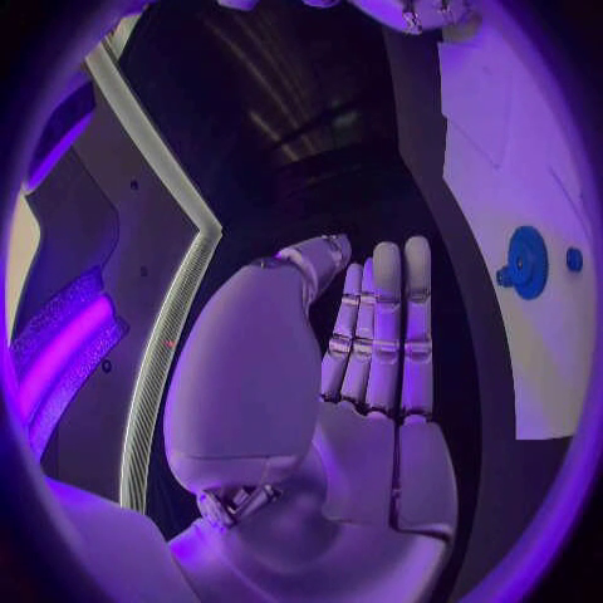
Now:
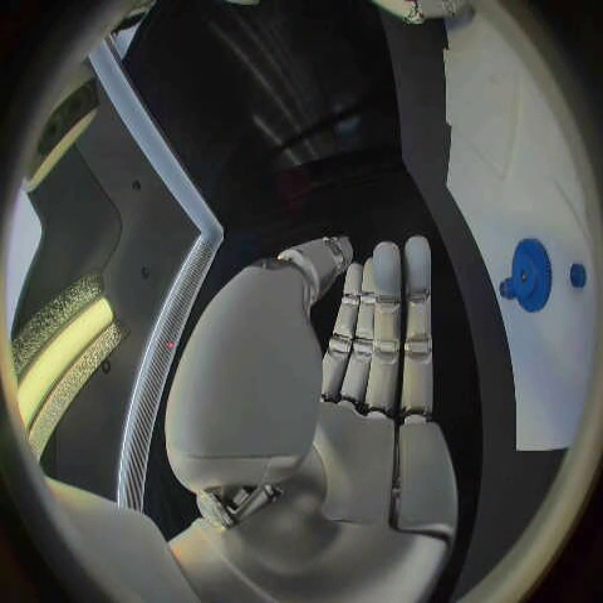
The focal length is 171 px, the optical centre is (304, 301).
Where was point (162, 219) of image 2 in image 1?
[161, 217]
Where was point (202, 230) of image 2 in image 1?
[201, 228]
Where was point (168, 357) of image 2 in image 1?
[168, 355]
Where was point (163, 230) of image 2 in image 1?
[162, 229]
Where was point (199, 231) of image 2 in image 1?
[197, 229]
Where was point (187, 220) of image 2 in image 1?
[186, 218]
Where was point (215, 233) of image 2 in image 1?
[213, 230]
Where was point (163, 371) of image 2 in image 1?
[163, 370]
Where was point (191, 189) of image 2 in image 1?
[189, 187]
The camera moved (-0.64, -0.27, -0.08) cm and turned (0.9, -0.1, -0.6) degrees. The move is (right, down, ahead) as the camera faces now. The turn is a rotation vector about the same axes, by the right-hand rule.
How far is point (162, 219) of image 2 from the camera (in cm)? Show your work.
Same point in image 1: (161, 217)
Lens distortion: too large to triangulate
Estimated depth ≈ 121.3 cm
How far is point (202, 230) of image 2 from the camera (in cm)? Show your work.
Same point in image 1: (201, 228)
Lens distortion: too large to triangulate
Estimated depth ≈ 154.8 cm
